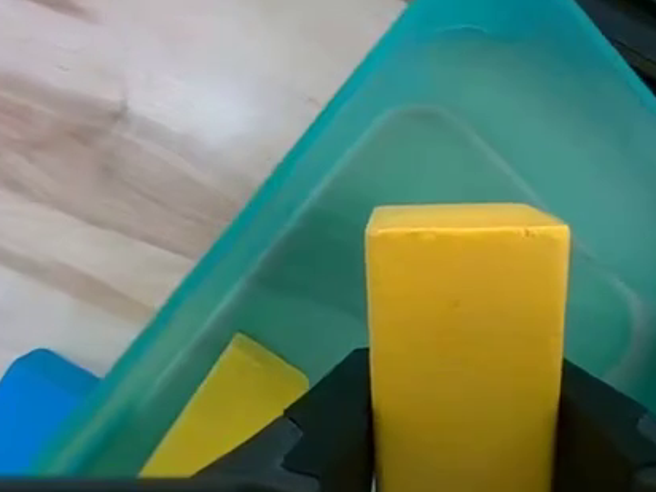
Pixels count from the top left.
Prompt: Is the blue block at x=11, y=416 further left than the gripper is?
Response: yep

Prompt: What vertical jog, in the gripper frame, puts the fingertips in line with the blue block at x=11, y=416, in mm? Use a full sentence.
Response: The up/down move of the end effector in its own frame that lines it up with the blue block at x=11, y=416 is 20 mm down.

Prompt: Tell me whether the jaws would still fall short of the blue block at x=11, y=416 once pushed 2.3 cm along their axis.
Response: nope

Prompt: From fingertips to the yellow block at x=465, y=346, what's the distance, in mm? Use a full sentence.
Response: The gap between the jaw tips and the yellow block at x=465, y=346 is about 32 mm.

